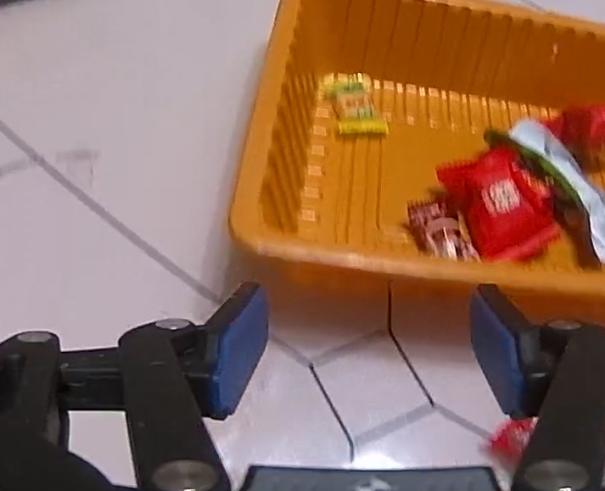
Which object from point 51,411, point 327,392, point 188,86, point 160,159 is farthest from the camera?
point 188,86

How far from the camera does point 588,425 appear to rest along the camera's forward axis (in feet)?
0.23

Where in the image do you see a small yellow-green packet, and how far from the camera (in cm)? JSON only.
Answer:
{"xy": [356, 104], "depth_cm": 38.9}

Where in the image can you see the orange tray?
(498, 275)

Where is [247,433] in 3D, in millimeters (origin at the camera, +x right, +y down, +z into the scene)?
(-27, 88, 286)

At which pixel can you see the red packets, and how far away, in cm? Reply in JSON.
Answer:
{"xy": [502, 203], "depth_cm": 33.1}

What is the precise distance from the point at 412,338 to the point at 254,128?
13.2 cm

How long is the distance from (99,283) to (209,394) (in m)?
0.24

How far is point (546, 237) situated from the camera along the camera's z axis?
0.33m

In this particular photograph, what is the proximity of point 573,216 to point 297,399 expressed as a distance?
0.628ft

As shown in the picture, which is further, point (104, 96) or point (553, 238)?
point (104, 96)

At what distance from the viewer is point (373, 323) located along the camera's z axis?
0.32 metres

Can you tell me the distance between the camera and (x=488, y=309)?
127mm

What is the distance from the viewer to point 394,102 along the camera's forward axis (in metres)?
0.41

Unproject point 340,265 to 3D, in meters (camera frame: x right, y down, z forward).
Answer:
(0.016, 0.008, 0.262)

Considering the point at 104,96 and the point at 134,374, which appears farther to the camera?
the point at 104,96

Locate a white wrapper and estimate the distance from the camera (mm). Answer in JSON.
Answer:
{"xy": [574, 191], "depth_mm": 342}

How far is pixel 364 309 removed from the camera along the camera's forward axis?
1.072ft

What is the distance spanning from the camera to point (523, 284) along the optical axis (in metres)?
0.26

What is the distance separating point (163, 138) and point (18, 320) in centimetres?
14.3

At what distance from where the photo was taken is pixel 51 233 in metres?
0.33
